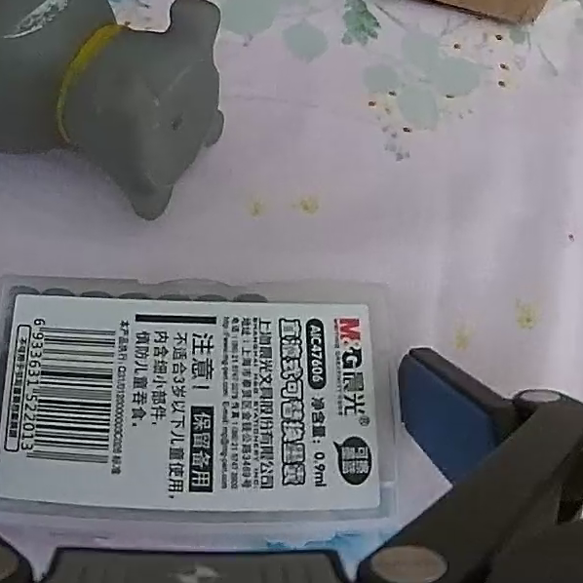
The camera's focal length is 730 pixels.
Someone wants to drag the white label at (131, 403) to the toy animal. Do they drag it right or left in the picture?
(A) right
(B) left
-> B
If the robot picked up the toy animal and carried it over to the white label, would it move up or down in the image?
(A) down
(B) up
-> A
